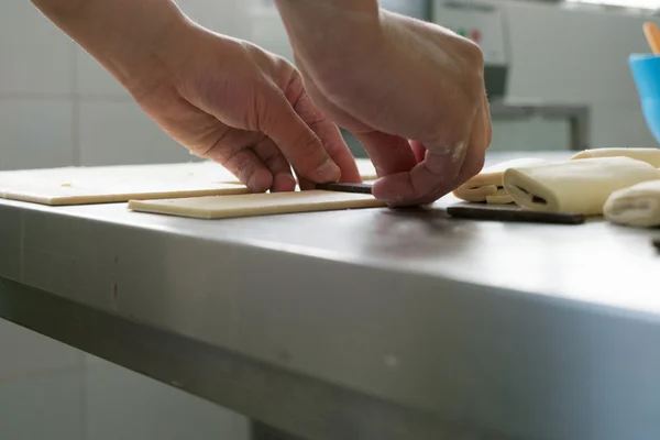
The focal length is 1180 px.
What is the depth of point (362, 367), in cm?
52.8
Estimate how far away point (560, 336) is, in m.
0.480
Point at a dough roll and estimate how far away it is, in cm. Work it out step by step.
Pixel: (492, 183)
Opposite edges: (459, 198), (543, 160)
Apparent span = √((543 - 459)² + (198 - 160)²) = 92 px
True span ≈ 6.0 cm
Distance from the camera = focal length × true span / apparent span = 1180 × 6.0 / 92 = 77.0 cm
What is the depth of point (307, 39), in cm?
60.0
